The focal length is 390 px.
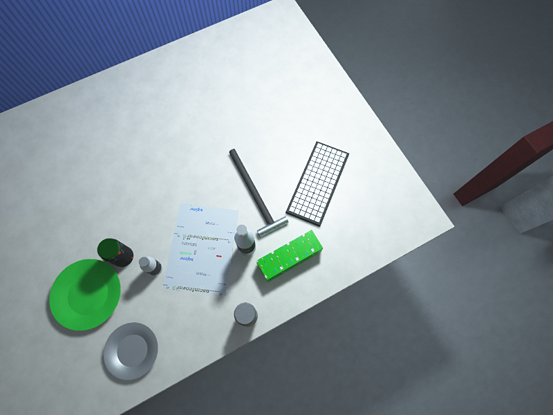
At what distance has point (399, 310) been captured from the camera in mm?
2182

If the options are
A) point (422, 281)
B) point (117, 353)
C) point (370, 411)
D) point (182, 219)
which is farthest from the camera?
point (422, 281)

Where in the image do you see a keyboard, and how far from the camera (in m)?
[317, 183], 1.391 m

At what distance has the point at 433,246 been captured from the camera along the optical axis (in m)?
2.299

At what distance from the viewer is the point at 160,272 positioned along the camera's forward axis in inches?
50.84

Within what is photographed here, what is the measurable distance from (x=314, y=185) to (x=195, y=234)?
1.463 ft

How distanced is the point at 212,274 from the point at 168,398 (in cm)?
112.4

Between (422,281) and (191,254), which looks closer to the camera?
(191,254)

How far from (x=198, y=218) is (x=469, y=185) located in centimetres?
162.4

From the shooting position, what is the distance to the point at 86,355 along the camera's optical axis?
1220 millimetres

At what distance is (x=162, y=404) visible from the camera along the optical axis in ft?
6.651

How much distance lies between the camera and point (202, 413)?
2015 millimetres

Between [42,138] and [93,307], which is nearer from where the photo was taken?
[93,307]

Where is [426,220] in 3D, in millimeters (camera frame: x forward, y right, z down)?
(1363, 522, 47)

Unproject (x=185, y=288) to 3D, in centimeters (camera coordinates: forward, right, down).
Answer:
(128.5, -29.9, 26.7)

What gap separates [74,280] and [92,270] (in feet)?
0.217

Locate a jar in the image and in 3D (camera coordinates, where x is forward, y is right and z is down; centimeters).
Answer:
[115, 252], at (118.9, -49.1, 13.8)

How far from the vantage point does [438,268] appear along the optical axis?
2259mm

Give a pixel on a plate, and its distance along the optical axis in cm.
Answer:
(85, 294), 127.4 cm

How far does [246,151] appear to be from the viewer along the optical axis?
4.743ft
